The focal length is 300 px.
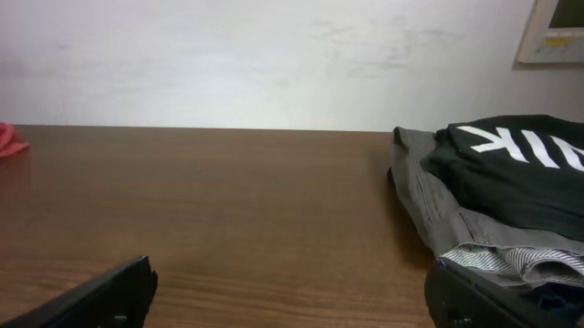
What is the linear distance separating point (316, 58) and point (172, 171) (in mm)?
328

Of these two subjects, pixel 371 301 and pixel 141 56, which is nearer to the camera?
pixel 371 301

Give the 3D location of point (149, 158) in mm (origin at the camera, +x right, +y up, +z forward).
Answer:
(-250, 7, 527)

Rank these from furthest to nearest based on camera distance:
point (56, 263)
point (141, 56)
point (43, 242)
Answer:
point (141, 56) > point (43, 242) > point (56, 263)

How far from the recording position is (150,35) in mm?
567

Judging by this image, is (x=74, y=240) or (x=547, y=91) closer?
(x=74, y=240)

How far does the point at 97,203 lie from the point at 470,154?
1.591 feet

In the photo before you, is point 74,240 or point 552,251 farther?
point 74,240

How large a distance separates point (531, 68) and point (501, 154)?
0.314 meters

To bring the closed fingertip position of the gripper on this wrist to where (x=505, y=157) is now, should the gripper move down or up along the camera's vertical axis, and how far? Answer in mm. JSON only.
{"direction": "up", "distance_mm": 42}

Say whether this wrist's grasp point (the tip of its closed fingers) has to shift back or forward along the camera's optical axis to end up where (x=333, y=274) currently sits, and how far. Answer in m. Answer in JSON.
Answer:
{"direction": "forward", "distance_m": 0.205}

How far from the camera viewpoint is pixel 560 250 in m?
0.230

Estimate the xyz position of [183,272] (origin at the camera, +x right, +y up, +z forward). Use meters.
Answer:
(-0.109, -0.114, 0.305)

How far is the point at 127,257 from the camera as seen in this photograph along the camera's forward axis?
0.327m

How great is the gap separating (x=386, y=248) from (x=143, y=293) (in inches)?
11.43

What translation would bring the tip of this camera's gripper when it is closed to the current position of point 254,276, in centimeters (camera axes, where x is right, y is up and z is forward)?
(-3.5, -8.0, 20.5)

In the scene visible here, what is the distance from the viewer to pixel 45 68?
62.2cm

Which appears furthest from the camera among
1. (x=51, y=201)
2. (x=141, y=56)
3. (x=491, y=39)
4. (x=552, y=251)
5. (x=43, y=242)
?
(x=141, y=56)

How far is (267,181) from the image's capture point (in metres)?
0.455

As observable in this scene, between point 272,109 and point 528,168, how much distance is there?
43.4 centimetres

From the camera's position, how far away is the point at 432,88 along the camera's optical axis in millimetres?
559

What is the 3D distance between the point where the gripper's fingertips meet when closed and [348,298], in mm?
210

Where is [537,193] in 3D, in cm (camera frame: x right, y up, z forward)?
(24.0, -2.9, 28.3)

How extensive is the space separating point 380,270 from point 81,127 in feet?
2.316

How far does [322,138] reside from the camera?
58.8 cm

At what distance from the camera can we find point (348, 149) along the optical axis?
54.1 centimetres

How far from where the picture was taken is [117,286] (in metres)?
0.076
